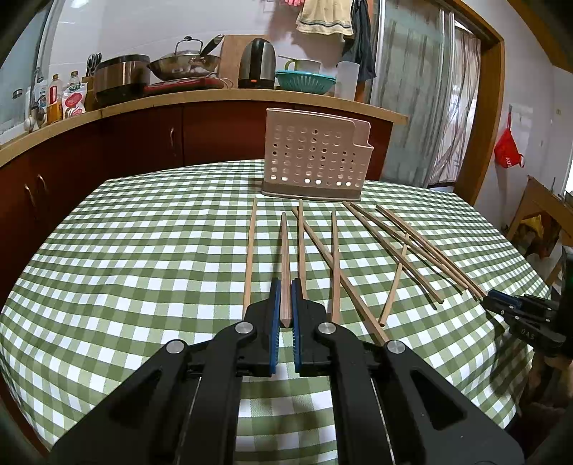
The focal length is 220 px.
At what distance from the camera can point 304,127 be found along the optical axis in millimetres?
304

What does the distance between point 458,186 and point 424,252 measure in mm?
2136

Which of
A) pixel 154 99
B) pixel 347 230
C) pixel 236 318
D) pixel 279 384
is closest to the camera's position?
pixel 279 384

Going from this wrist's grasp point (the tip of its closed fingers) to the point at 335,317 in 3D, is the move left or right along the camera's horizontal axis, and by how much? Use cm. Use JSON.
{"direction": "right", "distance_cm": 4.3}

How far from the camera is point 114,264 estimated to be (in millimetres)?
198

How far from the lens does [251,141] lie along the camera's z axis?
2.195 feet

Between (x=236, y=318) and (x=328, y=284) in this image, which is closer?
(x=236, y=318)

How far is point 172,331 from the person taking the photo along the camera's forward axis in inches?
5.98

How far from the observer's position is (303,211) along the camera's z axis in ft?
1.07

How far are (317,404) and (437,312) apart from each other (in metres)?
0.16

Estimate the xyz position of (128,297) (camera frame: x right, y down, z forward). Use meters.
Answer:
(-0.153, 0.064, 0.167)

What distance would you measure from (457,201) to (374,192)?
317 mm

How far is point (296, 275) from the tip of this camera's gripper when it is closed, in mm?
95

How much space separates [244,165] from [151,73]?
834 mm

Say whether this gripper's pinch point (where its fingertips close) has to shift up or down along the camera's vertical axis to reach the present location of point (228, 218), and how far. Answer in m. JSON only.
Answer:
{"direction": "up", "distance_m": 0.052}

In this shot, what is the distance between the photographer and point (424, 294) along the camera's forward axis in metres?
0.21

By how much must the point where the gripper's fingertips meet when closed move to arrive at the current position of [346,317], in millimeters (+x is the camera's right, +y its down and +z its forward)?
(55, 44, 54)

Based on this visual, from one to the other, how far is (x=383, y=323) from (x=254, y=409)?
0.419 ft

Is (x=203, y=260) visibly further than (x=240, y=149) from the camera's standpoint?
No

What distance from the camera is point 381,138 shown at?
0.69 metres

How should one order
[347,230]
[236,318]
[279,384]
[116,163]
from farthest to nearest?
[116,163]
[347,230]
[236,318]
[279,384]

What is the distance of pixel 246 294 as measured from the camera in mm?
195

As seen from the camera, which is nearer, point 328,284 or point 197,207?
point 328,284

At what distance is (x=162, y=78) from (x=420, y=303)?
1067 millimetres

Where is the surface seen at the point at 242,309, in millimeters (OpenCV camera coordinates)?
(-38, 69, 183)

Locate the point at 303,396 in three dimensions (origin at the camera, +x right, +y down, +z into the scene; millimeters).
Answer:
(12, 116, 123)

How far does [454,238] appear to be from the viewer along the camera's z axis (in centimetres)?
32.2
